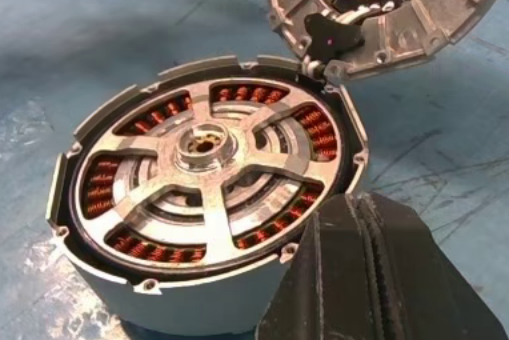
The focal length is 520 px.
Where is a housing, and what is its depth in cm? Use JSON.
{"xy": [203, 183], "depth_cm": 14.8}
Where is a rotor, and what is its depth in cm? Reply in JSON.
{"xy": [205, 150], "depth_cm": 16.0}
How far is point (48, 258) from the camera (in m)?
0.177
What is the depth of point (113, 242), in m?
0.143
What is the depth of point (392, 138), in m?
0.195
